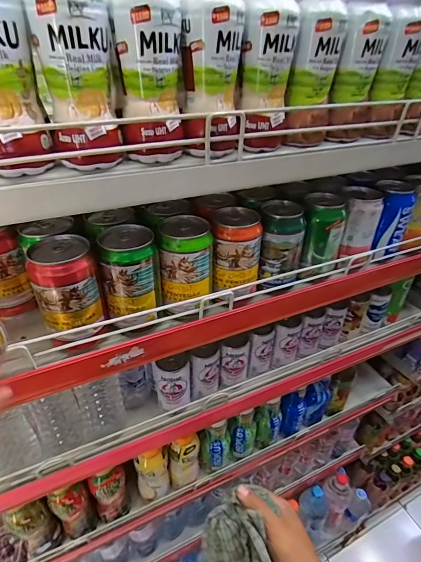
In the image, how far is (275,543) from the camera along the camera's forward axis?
401 millimetres

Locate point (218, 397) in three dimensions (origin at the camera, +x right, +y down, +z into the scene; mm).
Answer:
(12, 180, 526)

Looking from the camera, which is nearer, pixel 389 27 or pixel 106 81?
pixel 106 81

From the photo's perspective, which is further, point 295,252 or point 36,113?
point 295,252

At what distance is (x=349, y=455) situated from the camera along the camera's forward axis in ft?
3.37

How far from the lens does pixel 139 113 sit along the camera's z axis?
0.27m

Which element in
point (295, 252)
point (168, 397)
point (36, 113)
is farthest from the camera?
point (168, 397)

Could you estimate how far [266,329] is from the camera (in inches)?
21.64

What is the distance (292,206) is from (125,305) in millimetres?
237

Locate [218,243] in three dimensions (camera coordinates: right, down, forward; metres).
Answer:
(0.009, -0.044, 0.395)

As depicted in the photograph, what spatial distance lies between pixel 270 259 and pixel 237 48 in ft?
0.77

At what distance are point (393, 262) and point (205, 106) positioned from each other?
1.338 ft

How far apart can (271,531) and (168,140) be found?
448 mm

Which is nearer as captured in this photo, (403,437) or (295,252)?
(295,252)

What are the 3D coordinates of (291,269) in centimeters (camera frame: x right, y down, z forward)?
(11.0, -1.5, 45.5)

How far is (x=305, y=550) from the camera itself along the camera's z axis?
39.6 centimetres

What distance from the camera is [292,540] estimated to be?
0.40 meters

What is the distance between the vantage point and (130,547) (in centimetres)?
80.9

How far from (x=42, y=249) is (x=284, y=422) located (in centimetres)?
61.6

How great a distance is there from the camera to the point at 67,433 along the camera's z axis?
476 mm

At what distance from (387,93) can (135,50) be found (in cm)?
26.8

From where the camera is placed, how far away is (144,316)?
38.2 centimetres

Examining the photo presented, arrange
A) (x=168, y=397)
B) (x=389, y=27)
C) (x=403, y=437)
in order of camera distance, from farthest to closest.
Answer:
(x=403, y=437), (x=168, y=397), (x=389, y=27)
